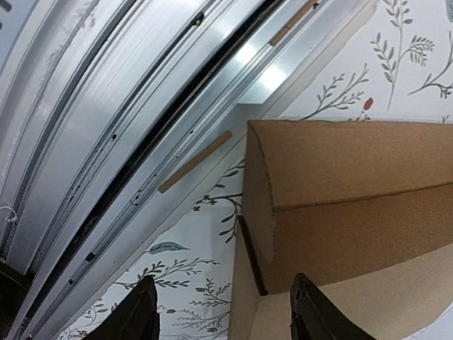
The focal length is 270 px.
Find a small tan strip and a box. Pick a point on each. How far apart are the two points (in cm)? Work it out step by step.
Small tan strip: at (187, 168), depth ≈ 16.6 cm
Box: at (357, 206), depth ≈ 15.4 cm
Difference across the image ≈ 11.2 cm
Depth difference = 16.6 − 15.4 = 1.2 cm
Straight-line distance = √(difference across the image² + depth difference²) = √(11.2² + 1.2²) = 11.3 cm
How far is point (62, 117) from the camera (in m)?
0.12
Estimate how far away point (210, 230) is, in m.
0.17
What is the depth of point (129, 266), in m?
0.18
